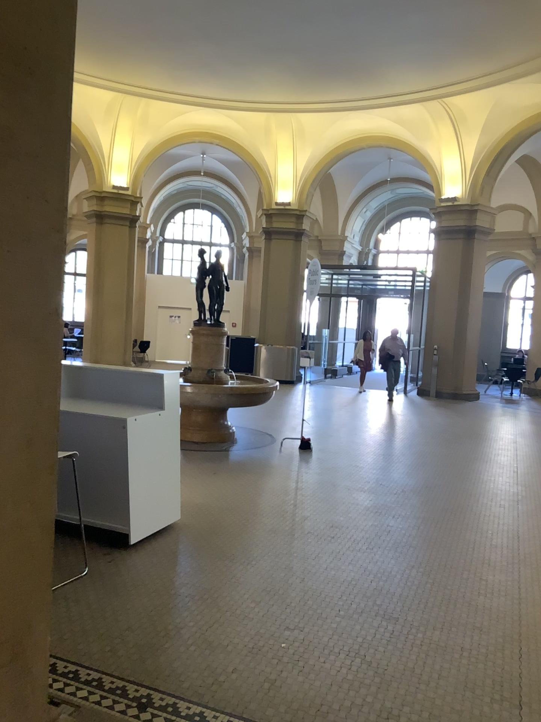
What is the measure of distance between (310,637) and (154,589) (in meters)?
0.96

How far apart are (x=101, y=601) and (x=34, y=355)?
2.20 meters

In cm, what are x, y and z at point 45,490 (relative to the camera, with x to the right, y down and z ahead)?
(-61, 37, 164)

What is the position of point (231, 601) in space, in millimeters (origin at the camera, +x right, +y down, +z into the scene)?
(-215, 1385, 3373)

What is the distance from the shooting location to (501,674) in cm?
284

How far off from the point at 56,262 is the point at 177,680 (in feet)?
6.45

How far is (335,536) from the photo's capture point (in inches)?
177

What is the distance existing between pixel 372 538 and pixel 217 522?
1.18m

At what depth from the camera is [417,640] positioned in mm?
3088

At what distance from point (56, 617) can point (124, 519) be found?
1.07 metres

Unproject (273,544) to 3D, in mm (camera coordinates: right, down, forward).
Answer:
(28, 1348, 4250)

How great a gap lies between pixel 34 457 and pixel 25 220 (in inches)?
24.2

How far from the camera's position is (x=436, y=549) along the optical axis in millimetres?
4352

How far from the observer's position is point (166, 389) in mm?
4770

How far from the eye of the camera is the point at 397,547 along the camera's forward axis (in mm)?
4348

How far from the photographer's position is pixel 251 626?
10.2 feet

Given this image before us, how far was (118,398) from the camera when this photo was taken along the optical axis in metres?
4.75

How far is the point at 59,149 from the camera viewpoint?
62.6 inches
